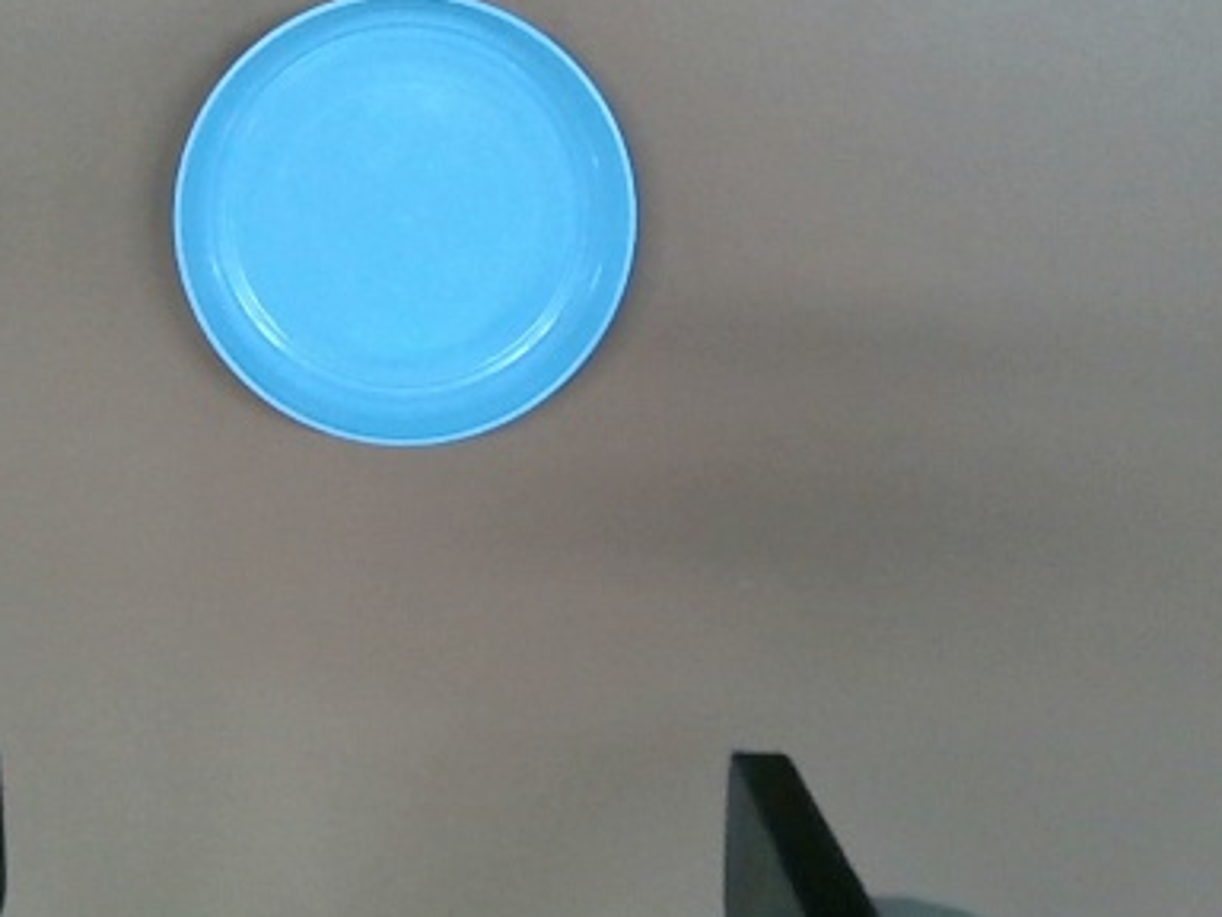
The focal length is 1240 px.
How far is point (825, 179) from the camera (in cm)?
55.8
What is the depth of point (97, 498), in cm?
57.3
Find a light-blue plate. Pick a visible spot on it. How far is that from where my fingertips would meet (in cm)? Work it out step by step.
Where the fingertips would meet: at (375, 775), depth ≈ 16.4 cm
Light-blue plate: at (402, 202), depth ≈ 54.3 cm
Ahead = object depth - fingertip depth = 54.3 - 16.4 = 37.9 cm
Right of the fingertips ≈ -1.3 cm
Down from the fingertips ≈ -11.4 cm
Straight-line distance = sqrt(ahead^2 + right^2 + down^2) = sqrt(37.9^2 + (-1.3)^2 + (-11.4)^2) = 39.6 cm
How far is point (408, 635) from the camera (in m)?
0.600
